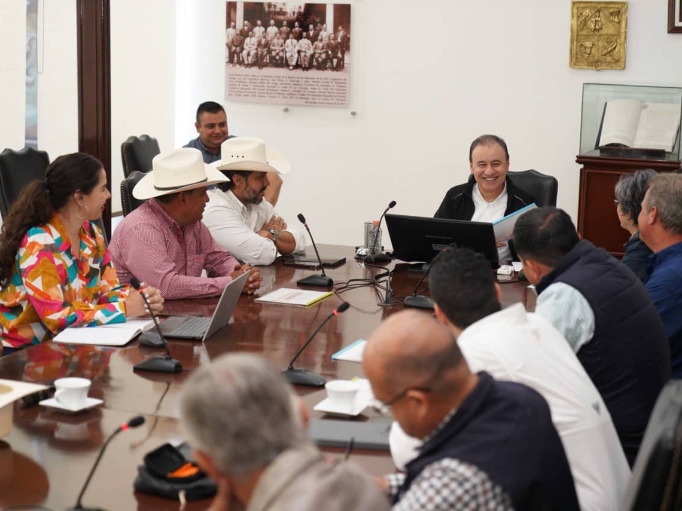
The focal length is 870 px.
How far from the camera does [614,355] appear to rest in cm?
238

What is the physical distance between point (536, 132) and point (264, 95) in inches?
79.3

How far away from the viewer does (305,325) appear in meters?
3.01

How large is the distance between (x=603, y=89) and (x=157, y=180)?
318 cm

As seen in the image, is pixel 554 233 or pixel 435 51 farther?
pixel 435 51

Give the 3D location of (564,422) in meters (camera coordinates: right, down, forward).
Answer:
(0.49, 0.36, 1.89)

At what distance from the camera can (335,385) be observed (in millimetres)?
2180

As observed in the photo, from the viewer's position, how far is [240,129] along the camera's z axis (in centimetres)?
658

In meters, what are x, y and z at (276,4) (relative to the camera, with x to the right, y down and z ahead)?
(-0.47, -1.83, 6.32)

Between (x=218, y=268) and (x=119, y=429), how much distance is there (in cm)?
220

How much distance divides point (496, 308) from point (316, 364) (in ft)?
2.19

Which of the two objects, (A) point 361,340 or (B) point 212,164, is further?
(B) point 212,164

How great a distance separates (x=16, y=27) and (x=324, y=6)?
7.45 feet

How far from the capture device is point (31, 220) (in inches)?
117

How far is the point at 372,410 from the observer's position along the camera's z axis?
2.18m

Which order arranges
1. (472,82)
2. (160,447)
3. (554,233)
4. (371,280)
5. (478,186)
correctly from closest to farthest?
(160,447) < (554,233) < (371,280) < (478,186) < (472,82)

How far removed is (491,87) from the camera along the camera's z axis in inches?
238

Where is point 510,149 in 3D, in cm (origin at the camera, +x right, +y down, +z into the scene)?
(117, -73, 604)

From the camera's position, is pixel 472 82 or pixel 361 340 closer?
pixel 361 340

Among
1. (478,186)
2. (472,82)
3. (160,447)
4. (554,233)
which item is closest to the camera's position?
(160,447)

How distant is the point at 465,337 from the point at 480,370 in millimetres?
92

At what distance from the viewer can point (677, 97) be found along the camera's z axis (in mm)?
5362

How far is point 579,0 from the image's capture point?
5.76 m
